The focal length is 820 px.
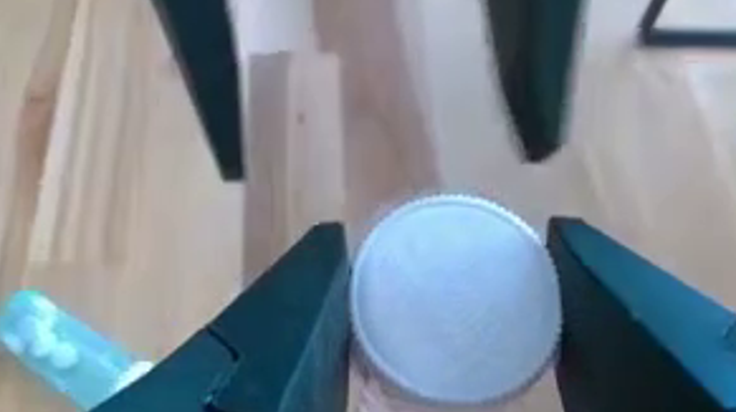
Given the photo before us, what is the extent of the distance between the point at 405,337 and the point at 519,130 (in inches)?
2.28

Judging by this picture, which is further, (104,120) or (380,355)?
(104,120)

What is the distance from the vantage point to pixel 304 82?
39.5cm

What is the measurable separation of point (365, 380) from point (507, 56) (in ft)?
0.208

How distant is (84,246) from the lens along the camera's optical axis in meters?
0.346

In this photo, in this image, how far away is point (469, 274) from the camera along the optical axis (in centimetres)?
9.7

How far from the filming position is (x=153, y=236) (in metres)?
0.351

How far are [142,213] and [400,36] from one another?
0.157m

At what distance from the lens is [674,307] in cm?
7.9

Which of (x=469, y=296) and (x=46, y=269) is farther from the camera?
(x=46, y=269)

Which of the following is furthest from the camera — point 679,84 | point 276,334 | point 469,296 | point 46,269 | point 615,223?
point 679,84

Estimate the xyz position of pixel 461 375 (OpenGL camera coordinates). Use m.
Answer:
(0.010, -0.018, -0.092)

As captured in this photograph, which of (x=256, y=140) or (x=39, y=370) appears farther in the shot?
(x=256, y=140)

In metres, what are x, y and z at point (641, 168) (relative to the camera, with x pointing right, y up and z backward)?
(0.129, 0.018, -0.385)

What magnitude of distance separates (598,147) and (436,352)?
1.039ft

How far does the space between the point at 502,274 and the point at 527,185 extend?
28.5 cm

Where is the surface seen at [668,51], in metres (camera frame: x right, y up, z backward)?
(0.158, 0.081, -0.423)

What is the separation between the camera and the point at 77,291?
13.21 inches

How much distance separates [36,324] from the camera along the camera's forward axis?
1.008 feet

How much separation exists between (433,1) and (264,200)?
14.9 cm

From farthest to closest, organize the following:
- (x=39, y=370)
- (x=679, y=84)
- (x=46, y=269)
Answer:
(x=679, y=84)
(x=46, y=269)
(x=39, y=370)

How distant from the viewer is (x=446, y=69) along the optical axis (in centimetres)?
40.6

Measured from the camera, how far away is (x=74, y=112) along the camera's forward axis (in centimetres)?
37.8
